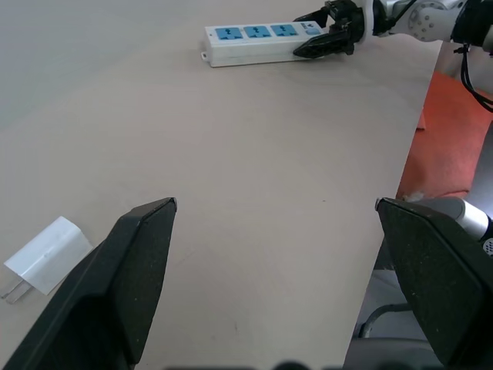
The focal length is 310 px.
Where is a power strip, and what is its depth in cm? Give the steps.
Pixel: (247, 44)
Endpoints: (206, 47), (305, 41)
Size in pixels = √((305 − 206)² + (47 − 41)²) = 99 px
Real size ≈ 13.7 cm
Depth = focal length × real size ÷ size in pixels = 310 × 13.7 ÷ 99 = 42.9 cm
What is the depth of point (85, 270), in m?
0.06
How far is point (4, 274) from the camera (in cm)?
23.4
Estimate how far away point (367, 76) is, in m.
0.43
